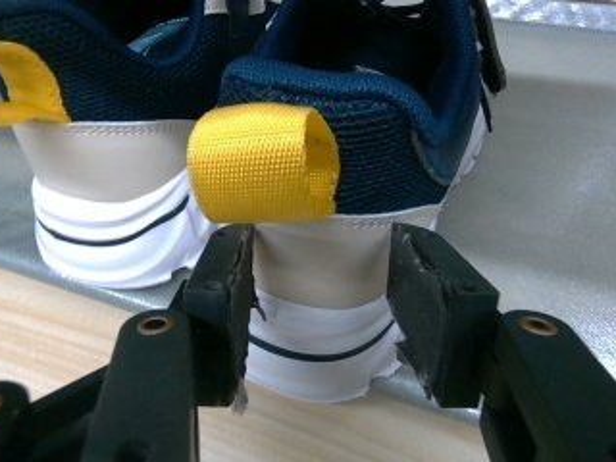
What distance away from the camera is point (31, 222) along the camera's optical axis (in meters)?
0.188

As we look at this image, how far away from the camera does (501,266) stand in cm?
17.5

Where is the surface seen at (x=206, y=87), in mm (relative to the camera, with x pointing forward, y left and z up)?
(149, 37, 52)

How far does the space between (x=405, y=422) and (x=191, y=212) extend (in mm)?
109

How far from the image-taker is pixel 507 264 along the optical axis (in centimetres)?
17.6

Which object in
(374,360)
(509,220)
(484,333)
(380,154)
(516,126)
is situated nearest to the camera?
(484,333)

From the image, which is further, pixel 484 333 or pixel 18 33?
pixel 18 33

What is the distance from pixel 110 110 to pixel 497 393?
12.6 centimetres

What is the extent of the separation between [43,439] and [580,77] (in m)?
0.287

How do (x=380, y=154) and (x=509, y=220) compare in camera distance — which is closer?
(x=380, y=154)

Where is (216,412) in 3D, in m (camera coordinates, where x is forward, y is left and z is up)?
(0.149, 0.033, -0.066)

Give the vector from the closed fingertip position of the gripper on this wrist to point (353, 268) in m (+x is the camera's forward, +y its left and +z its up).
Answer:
(-0.010, -0.008, -0.003)

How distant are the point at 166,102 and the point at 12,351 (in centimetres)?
11.9

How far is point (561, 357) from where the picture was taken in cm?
6.3

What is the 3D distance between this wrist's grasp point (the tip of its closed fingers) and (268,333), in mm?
31

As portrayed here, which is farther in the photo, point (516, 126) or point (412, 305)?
point (516, 126)

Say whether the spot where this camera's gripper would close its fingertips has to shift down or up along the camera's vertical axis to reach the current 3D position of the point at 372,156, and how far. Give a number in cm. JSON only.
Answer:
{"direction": "up", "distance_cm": 2.5}

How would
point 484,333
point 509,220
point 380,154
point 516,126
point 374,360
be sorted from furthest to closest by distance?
1. point 516,126
2. point 509,220
3. point 374,360
4. point 380,154
5. point 484,333

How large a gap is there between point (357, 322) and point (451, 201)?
0.101 meters

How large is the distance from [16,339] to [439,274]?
171 mm

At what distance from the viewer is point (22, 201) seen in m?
0.197

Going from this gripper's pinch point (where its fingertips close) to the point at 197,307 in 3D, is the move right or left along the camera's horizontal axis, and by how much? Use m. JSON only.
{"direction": "left", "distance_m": 0.022}

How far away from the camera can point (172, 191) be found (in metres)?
0.154

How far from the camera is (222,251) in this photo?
87mm

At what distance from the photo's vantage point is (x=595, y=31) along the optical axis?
0.262 m

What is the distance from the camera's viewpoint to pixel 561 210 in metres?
0.190

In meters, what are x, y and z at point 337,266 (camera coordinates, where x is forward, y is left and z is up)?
(0.102, -0.007, -0.009)
